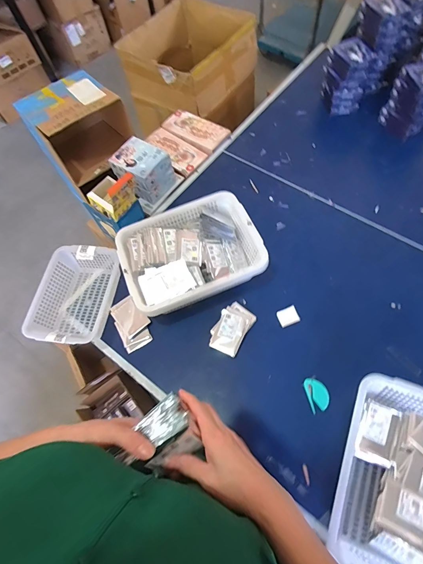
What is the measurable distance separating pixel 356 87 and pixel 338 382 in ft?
3.322

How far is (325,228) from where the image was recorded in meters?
0.942

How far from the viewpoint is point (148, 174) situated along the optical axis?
0.954 m

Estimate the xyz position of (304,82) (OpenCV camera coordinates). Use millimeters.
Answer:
(371, -796, 1221)

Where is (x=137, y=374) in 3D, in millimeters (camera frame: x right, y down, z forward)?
(-192, 241, 837)

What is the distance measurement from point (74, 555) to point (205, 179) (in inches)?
40.51

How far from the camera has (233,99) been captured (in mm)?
1571

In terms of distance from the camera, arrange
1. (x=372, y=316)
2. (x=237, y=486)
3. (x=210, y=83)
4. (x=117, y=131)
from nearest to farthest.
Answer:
1. (x=237, y=486)
2. (x=372, y=316)
3. (x=117, y=131)
4. (x=210, y=83)

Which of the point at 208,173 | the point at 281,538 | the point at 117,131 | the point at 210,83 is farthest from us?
the point at 210,83

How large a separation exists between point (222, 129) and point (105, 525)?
1.226 m

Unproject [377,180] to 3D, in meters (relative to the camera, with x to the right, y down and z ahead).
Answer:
(0.558, -0.341, 1.020)

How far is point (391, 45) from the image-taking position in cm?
104.6

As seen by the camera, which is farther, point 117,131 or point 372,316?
point 117,131

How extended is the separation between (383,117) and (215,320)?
0.962 m

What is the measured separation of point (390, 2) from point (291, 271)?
94.3 centimetres

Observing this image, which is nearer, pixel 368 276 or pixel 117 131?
pixel 368 276

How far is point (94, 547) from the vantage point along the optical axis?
217mm

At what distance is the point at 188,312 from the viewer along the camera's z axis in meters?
0.861

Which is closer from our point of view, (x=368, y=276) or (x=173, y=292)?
(x=173, y=292)

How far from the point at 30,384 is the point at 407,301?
201.5 cm

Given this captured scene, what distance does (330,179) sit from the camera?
1048 millimetres

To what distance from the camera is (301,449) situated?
69.3 centimetres

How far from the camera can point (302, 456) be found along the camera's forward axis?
687 millimetres
